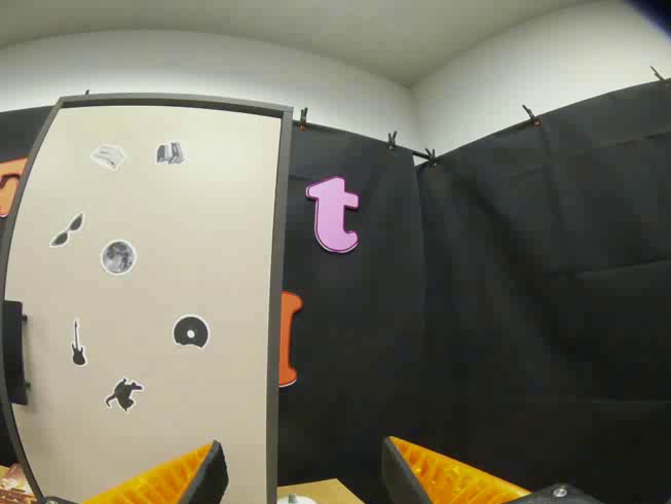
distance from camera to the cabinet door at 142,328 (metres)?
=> Roughly 0.348 metres.
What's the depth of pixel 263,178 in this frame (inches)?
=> Roughly 18.3 inches.
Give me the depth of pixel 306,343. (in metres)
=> Roughly 0.963 metres.
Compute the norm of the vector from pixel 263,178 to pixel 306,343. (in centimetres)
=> Roughly 66.1 centimetres.
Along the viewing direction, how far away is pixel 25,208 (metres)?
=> Roughly 0.300 metres.
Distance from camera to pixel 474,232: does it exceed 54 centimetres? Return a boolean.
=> True
